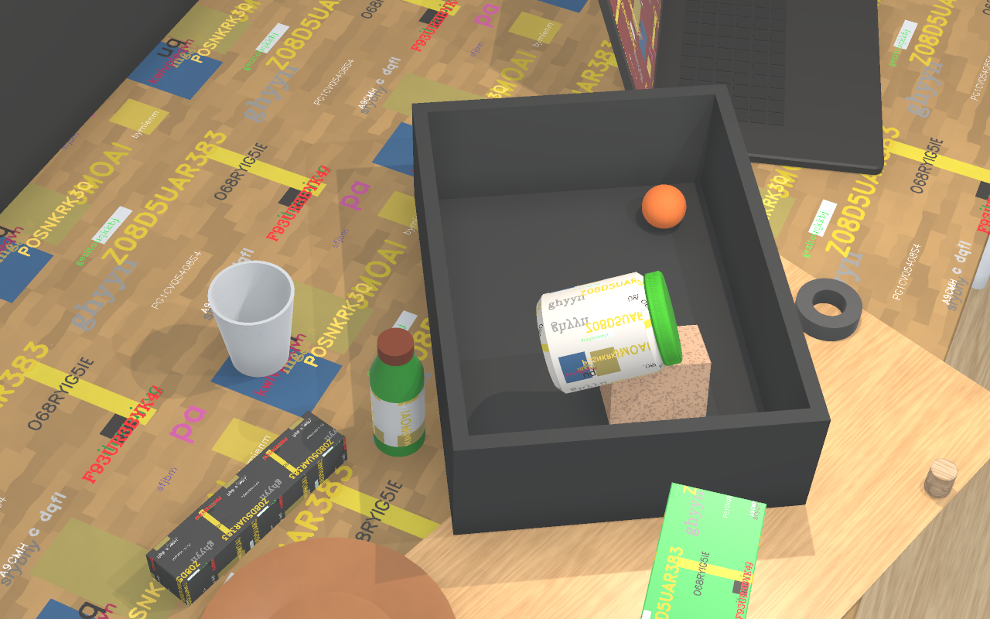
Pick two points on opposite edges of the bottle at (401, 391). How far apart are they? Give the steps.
Physical size ≈ 4.4 cm
Edges: (371, 392), (424, 391)
Size in pixels = √((424 − 371)² + (392 − 391)²) = 53 px
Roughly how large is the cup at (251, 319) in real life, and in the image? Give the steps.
Physical size ≈ 10.3 cm
Edges: (251, 261), (251, 376)
Size in pixels = 376 − 261 = 115 px
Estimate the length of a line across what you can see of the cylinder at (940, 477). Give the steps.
Physical size ≈ 3.3 cm
Edges: (933, 496), (948, 460)
Size in pixels = √((948 − 933)² + (496 − 460)²) = 39 px
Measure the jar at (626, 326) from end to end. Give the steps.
Physical size ≈ 10.8 cm
Edges: (541, 346), (673, 316)
Size in pixels = √((673 − 541)² + (346 − 316)²) = 135 px
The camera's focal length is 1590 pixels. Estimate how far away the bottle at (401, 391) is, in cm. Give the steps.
Depth = focal length × physical size / size in pixels = 1590 × 4.4 / 53 = 132.0 cm
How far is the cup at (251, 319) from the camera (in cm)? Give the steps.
Depth = focal length × physical size / size in pixels = 1590 × 10.3 / 115 = 142.4 cm
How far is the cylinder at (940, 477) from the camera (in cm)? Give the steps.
Depth = focal length × physical size / size in pixels = 1590 × 3.3 / 39 = 134.5 cm
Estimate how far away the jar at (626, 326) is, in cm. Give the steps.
Depth = focal length × physical size / size in pixels = 1590 × 10.8 / 135 = 127.2 cm
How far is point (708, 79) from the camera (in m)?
1.687
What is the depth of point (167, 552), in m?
1.270
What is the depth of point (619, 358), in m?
1.281
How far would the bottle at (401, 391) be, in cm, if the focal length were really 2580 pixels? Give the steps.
Depth = focal length × physical size / size in pixels = 2580 × 4.4 / 53 = 214.2 cm
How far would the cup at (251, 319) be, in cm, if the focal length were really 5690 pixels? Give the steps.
Depth = focal length × physical size / size in pixels = 5690 × 10.3 / 115 = 509.6 cm
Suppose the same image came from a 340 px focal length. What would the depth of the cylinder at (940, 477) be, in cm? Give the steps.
Depth = focal length × physical size / size in pixels = 340 × 3.3 / 39 = 28.8 cm
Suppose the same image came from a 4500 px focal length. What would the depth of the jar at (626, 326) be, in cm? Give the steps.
Depth = focal length × physical size / size in pixels = 4500 × 10.8 / 135 = 360.0 cm
